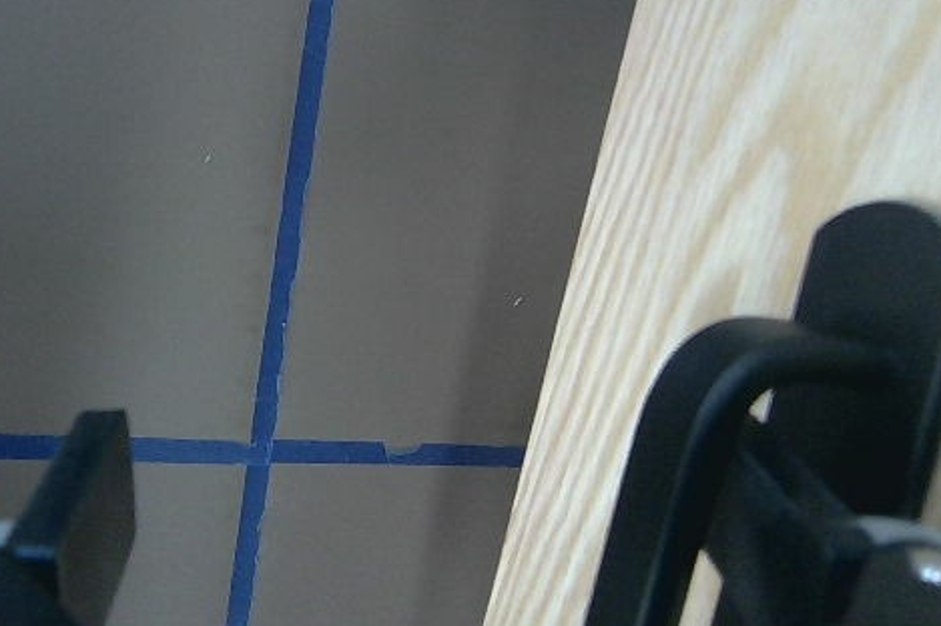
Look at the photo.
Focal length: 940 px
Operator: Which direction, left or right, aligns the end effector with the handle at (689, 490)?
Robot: right
